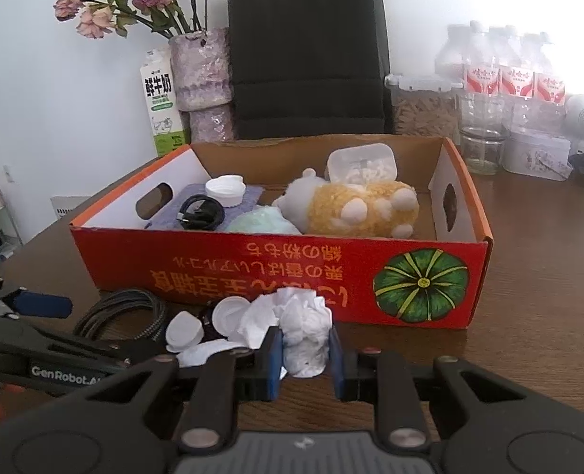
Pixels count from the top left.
relative depth the spot at 13,178 wrt the spot at 33,132 (cm) ... 21.0
depth offset the spot at 314,140 relative to the spot at 460,375 (cm) ... 32.9
distance from camera to the spot at 224,375 (cm) ... 7.8
dist the spot at 374,310 to the spot at 333,409 (cm) ... 7.2
the spot at 333,409 camera range (cm) ... 18.0
